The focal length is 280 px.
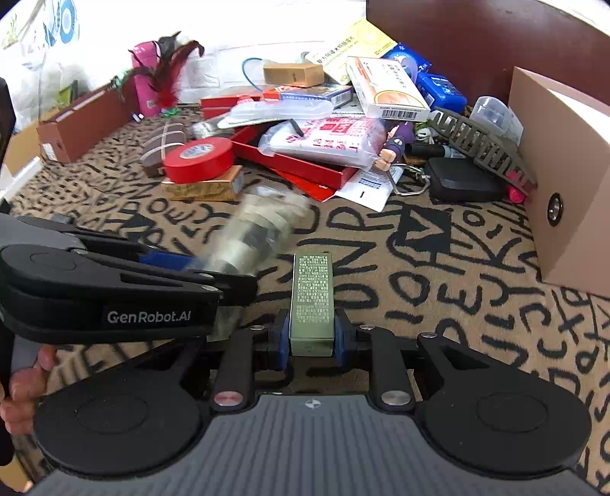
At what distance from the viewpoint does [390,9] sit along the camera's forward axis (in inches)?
11.91

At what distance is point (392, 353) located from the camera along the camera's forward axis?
0.078 m

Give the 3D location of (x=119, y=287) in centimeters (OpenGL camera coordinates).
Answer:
(-5.8, -1.2, -7.0)

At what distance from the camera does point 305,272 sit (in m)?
0.150

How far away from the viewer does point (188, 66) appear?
20.62 inches

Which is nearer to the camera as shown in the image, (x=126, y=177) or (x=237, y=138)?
(x=237, y=138)

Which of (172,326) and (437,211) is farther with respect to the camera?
(437,211)

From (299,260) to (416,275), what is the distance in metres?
0.086

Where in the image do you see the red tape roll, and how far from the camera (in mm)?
(199,158), 250 mm

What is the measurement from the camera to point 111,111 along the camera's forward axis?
0.490 meters

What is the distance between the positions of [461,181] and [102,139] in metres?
0.698

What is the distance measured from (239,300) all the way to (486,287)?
165 mm

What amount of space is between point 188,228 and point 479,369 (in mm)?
245

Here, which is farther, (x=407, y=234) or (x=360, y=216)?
(x=360, y=216)

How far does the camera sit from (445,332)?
0.154 metres

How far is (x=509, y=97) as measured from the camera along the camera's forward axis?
10.99 inches

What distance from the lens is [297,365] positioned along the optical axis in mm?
151

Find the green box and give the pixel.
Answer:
[312,301]

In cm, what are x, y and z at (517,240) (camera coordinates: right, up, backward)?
(17.8, 0.5, -20.3)
